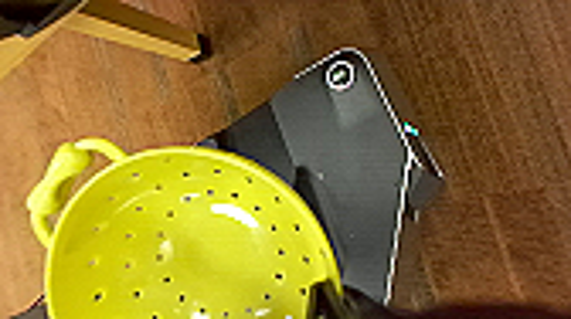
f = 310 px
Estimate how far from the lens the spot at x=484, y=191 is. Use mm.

728 mm

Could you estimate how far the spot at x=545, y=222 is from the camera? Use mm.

681 mm

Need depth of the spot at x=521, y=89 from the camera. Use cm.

68.1 cm

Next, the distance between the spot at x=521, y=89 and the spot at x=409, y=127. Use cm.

33.5 cm

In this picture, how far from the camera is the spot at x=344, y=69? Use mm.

582 mm

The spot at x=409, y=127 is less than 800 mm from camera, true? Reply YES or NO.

YES

